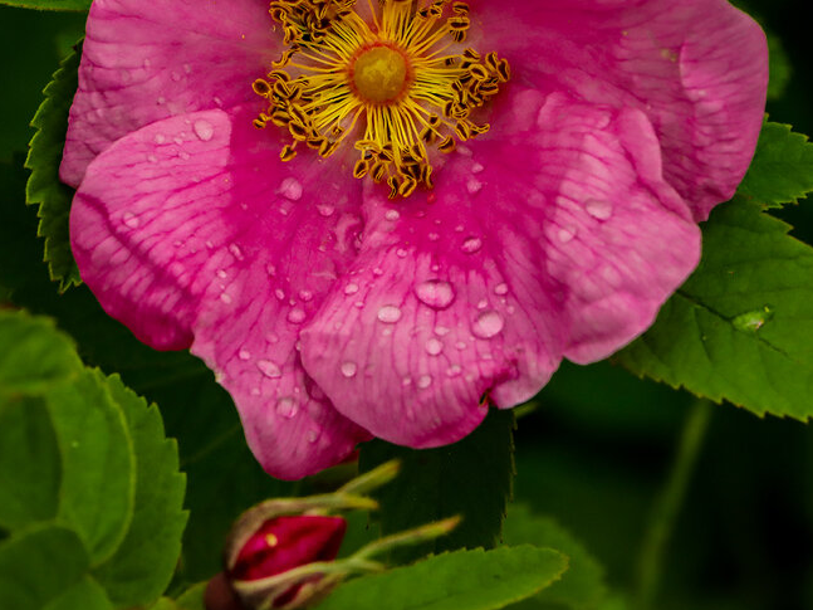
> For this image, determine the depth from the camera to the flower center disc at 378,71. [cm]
16.7 centimeters.
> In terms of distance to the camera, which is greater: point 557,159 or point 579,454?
Point 579,454.
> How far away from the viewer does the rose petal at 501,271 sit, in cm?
14.2 centimeters.
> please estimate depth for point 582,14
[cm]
14.3 centimeters.
